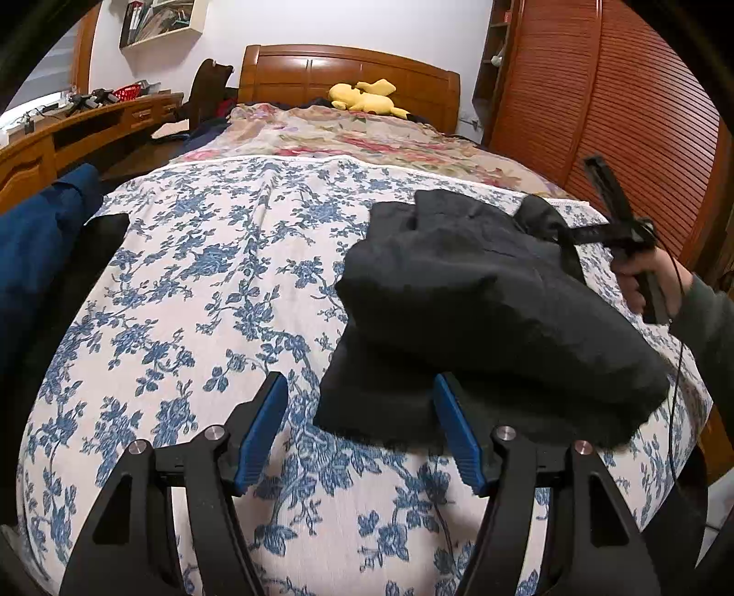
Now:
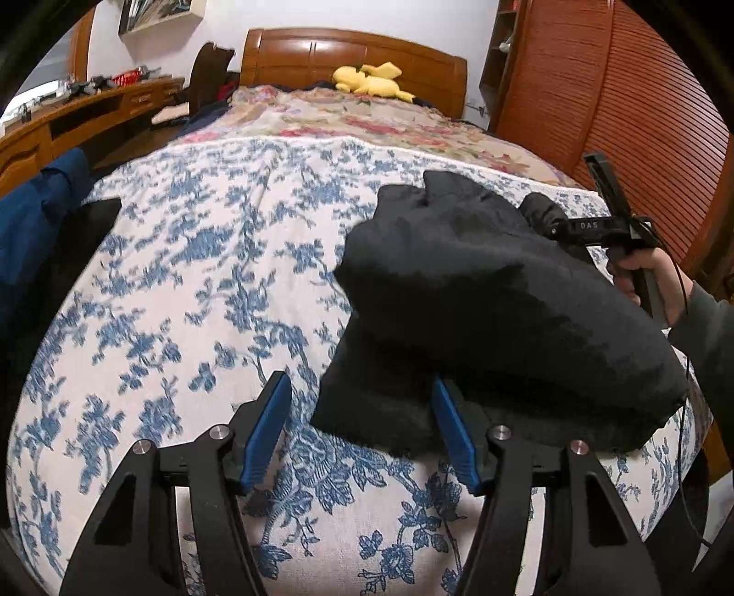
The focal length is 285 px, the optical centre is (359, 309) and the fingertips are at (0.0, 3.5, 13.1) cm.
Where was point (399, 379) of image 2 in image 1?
[397, 378]
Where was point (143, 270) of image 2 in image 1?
[153, 283]
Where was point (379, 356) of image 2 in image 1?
[378, 359]
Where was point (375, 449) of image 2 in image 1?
[371, 441]
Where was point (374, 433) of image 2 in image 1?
[372, 427]
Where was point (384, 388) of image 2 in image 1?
[382, 386]
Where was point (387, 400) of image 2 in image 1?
[385, 397]
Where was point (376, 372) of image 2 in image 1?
[371, 372]
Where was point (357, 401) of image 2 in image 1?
[356, 398]
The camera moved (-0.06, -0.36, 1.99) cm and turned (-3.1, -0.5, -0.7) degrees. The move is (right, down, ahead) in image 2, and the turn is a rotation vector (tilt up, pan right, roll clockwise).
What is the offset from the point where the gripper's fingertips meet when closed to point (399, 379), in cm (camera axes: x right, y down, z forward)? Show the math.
Match in image 1: (397, 378)
Lens distortion: small
Without the rotation = (397, 378) rotated by (3.1, 0.5, 0.7) degrees = (398, 362)
Parallax in y = 362 - 379 = -17 px
Pixels from centre = 362 - 309 = 53 px
Depth = (focal length * move down - pixels from centre * move ahead) / parallax = (285 * (-0.36) - 53 * 1.99) / (-17) = (-102.6 - 105.47) / (-17) = -208.07 / (-17) = 12.2 cm
Right of the camera = (x - centre x) * depth / focal length = (399 - 359) * 12.2 / 285 = 1.7 cm
Down from the camera = (y - centre y) * depth / focal length = (379 - 309) * 12.2 / 285 = 3.0 cm
Offset = (right, down, depth) - fingertips = (1.7, 3.0, 12.2) - (0.0, 3.5, 13.1) = (1.7, -0.5, -0.9) cm
Is that point where the fingertips would close? yes
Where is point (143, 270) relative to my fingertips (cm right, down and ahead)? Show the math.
Match in image 1: (153, 283)
Lens distortion: too large to triangulate
Depth: about 18.8 cm
Right of the camera: about -18.3 cm
Down from the camera: about -3.3 cm
Offset = (right, down, depth) - fingertips = (-18.3, -3.3, 18.8) - (0.0, 3.5, 13.1) = (-18.3, -6.8, 5.7) cm
Is that point where the fingertips would close? no
